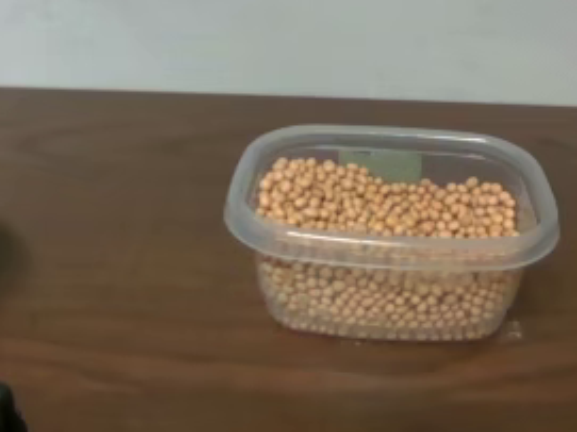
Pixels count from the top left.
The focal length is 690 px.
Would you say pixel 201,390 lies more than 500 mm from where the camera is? Nope
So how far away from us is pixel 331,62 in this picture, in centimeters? 59.7 cm
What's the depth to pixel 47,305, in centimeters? 38.2 cm
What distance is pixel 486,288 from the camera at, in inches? 12.4 in
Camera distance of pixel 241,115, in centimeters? 58.6 cm
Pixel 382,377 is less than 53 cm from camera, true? Yep
